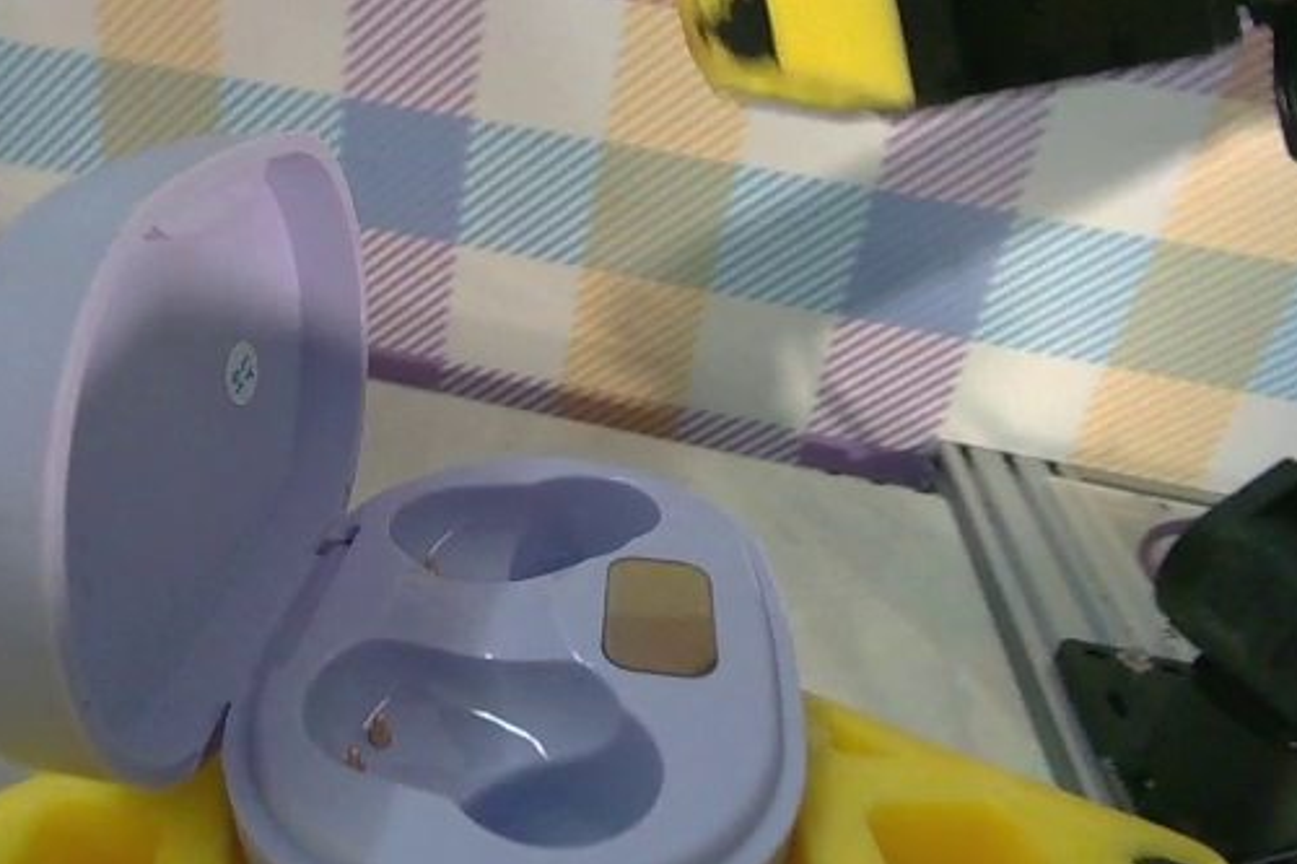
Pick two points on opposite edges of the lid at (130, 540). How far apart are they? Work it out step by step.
Real size ~ 3.9 cm
Endpoints: (106, 775), (173, 145)
Apparent size = sqrt((173 - 106)**2 + (775 - 145)**2) = 634 px
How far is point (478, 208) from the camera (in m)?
0.70
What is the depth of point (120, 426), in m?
0.07
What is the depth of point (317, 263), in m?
0.09
